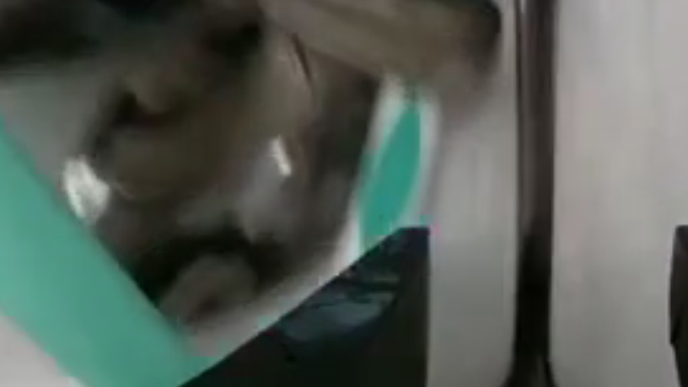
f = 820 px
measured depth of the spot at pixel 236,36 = 126 mm.
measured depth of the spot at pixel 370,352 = 73 mm.
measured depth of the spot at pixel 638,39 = 128 mm.
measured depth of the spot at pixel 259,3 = 125 mm.
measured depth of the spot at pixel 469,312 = 124 mm.
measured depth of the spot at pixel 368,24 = 122 mm.
